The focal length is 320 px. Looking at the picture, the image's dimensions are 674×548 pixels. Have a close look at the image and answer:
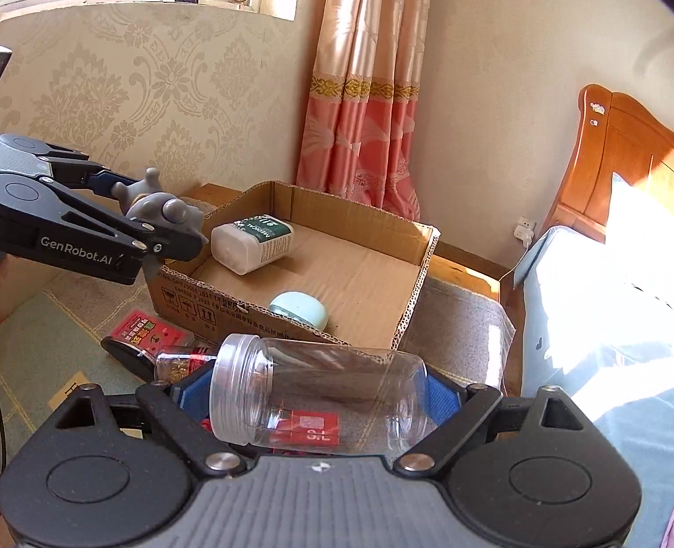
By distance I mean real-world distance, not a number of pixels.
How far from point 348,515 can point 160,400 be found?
0.059m

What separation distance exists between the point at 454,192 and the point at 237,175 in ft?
3.291

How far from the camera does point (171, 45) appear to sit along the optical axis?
375 mm

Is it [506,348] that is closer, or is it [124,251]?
[124,251]

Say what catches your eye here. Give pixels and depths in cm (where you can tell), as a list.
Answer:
- white bottle [252,246]: 34.8 cm
- clear jar [318,402]
- red toy train [307,431]: 11.3 cm

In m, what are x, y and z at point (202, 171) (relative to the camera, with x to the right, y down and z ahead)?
(-0.264, -0.208, 0.596)

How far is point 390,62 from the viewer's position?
829 mm

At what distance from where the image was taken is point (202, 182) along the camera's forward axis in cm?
60.6

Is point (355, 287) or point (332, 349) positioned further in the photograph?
point (355, 287)

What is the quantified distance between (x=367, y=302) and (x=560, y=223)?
111.4cm

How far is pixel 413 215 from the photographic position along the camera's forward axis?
129.0 cm

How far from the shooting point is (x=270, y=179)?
34.13 inches

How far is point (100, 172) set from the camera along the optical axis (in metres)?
0.185

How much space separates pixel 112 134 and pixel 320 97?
60.1 cm

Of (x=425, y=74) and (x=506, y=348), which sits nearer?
(x=506, y=348)

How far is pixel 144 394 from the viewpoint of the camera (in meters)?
0.075

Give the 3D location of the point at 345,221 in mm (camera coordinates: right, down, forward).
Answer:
(12, -74, 459)

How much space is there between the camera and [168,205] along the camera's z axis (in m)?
0.175
